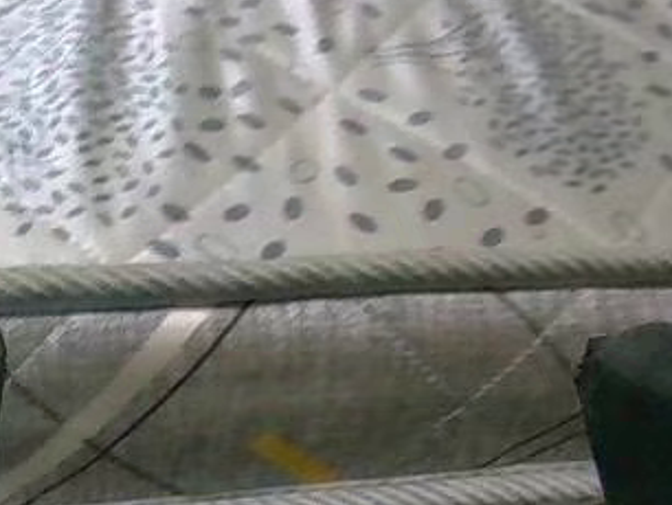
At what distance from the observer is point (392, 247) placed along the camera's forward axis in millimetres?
254

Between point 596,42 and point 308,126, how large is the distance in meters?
0.12

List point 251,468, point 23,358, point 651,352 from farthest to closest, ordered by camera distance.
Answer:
point 251,468
point 23,358
point 651,352

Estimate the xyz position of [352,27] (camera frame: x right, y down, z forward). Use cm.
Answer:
(0.5, -7.5, 31.0)

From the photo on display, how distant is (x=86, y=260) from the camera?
8.86 inches

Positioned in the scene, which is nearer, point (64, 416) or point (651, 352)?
point (651, 352)

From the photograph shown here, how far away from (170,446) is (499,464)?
0.342 feet

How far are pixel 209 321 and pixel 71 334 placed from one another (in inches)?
1.37

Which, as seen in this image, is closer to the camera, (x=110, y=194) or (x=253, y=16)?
(x=110, y=194)

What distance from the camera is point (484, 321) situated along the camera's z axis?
0.823 ft

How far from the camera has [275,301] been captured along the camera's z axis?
0.23 meters

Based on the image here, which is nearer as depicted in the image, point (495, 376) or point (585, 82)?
point (495, 376)

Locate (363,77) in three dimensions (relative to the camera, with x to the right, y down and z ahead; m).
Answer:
(0.008, -0.056, 0.294)

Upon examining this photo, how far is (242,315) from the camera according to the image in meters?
0.23

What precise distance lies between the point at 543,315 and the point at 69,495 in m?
0.14

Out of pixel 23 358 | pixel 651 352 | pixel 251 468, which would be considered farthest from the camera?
pixel 251 468

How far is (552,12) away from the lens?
341 millimetres

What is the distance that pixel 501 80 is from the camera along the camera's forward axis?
1.011 feet

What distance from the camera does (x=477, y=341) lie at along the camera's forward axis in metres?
0.25

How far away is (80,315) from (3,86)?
84 millimetres

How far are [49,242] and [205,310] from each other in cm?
4.4

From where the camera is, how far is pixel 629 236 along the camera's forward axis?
27.5 cm

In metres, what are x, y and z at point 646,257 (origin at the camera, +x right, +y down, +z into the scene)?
(0.088, 0.002, 0.269)
